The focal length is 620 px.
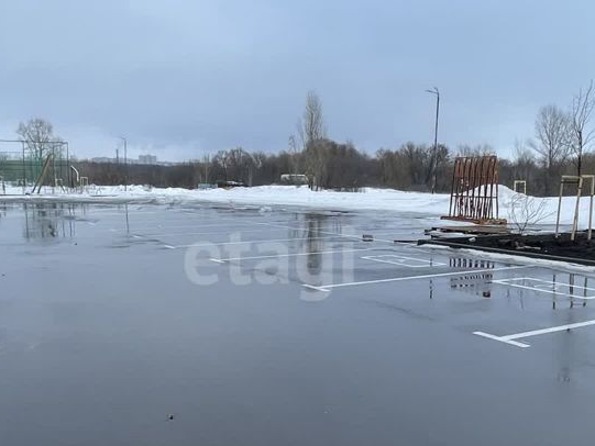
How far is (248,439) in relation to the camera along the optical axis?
14.4 feet

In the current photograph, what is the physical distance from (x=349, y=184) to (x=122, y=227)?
52.0 m

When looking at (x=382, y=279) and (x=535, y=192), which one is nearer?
(x=382, y=279)

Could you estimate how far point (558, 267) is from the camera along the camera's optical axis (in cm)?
1335

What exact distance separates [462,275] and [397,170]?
66834mm

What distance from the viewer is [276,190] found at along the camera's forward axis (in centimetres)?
5829

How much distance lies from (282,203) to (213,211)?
29.8 feet

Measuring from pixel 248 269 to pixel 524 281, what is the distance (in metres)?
5.28

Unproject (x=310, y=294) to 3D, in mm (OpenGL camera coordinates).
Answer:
(205, -1168, -9948)

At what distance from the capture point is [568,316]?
28.4ft

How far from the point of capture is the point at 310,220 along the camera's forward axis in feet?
88.5

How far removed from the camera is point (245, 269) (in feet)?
41.4

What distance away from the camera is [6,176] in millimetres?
61184

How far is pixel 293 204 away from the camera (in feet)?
135

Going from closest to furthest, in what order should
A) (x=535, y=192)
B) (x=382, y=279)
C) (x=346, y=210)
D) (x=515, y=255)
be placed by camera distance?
1. (x=382, y=279)
2. (x=515, y=255)
3. (x=346, y=210)
4. (x=535, y=192)

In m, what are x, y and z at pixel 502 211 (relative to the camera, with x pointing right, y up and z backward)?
(10.55, 0.55, -32.70)

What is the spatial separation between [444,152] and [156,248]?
61515 millimetres

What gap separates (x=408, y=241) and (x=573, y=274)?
616cm

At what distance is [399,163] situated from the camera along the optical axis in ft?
259

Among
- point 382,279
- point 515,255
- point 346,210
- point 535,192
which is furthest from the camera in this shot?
point 535,192

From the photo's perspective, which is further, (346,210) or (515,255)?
(346,210)

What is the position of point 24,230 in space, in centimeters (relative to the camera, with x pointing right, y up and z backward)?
(-921, -25, -2056)

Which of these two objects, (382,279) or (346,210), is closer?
(382,279)
